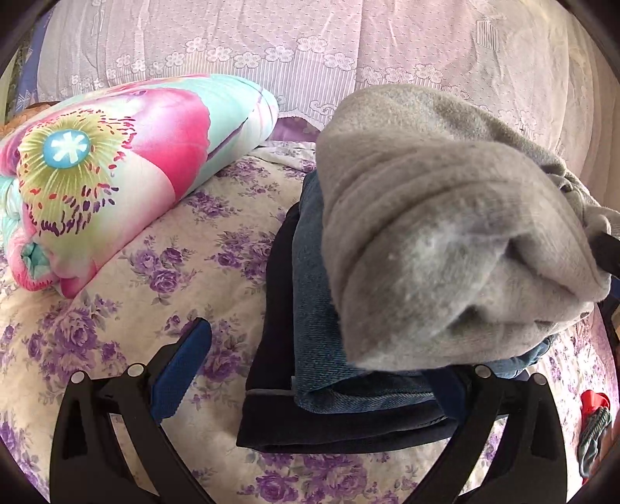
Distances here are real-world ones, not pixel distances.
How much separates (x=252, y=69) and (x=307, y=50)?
0.11 m

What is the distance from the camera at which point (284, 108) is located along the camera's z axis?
0.39 metres

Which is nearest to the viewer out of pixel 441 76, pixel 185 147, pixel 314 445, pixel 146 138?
pixel 314 445

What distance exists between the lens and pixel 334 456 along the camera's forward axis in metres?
0.10

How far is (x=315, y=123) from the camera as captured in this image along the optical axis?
1.319 feet

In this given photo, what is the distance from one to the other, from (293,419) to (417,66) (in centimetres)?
49.7

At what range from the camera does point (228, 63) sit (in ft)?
1.06

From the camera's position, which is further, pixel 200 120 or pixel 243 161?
pixel 243 161

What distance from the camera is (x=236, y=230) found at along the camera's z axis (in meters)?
0.21

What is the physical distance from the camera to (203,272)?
0.16 m

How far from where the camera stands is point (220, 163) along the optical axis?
0.25 metres

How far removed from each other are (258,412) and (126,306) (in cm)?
10.1

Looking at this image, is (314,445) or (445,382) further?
(314,445)

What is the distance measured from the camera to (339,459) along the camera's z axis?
0.10 meters

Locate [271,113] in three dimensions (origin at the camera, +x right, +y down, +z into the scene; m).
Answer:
(-0.062, -0.237, 0.347)

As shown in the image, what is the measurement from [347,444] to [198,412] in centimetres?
7.8

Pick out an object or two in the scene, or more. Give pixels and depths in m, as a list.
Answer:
- rolled floral quilt (116, 170): 0.104 m

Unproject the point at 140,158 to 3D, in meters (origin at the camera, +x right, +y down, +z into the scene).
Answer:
(-0.113, -0.065, 0.122)
